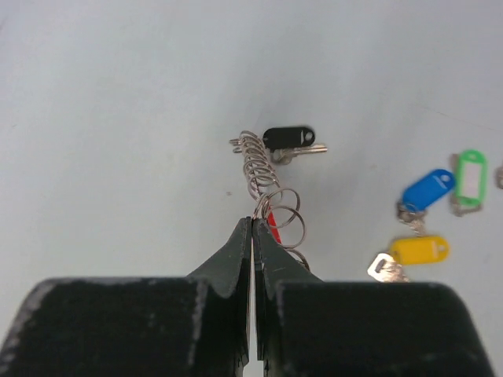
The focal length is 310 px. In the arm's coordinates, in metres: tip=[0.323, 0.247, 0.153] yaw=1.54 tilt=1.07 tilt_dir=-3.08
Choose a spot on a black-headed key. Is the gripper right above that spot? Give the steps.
Black-headed key: pixel (288, 139)
Spot straight below the gripper: (278, 234)
Error right in the image ≈ 0.011 m
Error up in the image ≈ 0.087 m
Image right, in the arm's axes = (cos(yaw), sin(yaw)) = (cos(1.54), sin(1.54)) = (0.031, 1.000)
Image up, in the arm's axes = (-sin(yaw), cos(yaw)) = (-1.000, 0.031)
Move = error right * image right + error up * image up = 0.011 * (0.031, 1.000) + 0.087 * (-1.000, 0.031) = (-0.087, 0.014) m
New position = tip + move = (0.323, 0.247) + (-0.087, 0.014) = (0.236, 0.261) m
Distance to move = sqrt((-0.087)^2 + 0.014^2) = 0.088 m
Lined up (within 0.02 m)? 0.088 >= 0.02, so no
